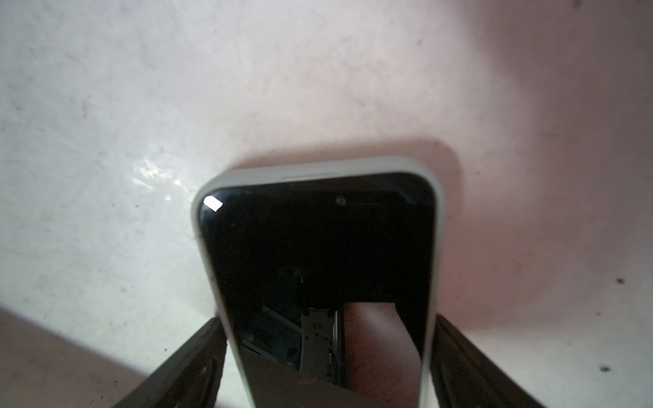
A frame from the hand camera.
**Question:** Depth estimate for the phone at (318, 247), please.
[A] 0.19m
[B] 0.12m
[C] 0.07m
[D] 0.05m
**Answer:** C

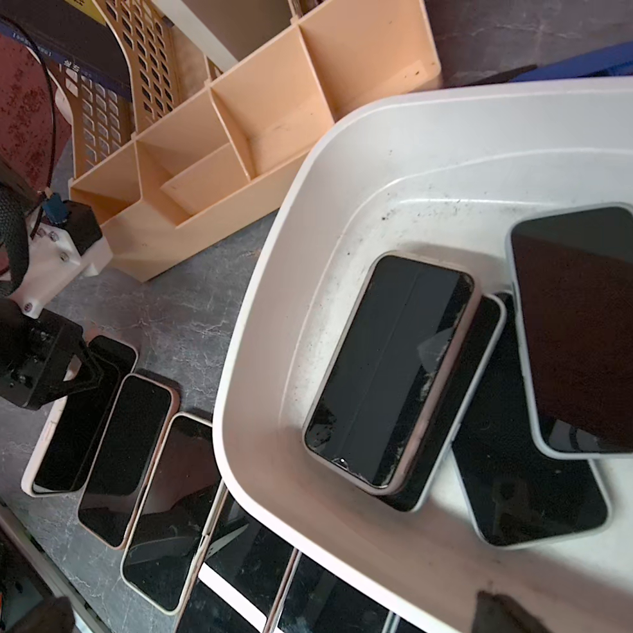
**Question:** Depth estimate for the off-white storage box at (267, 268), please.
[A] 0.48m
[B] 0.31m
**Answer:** B

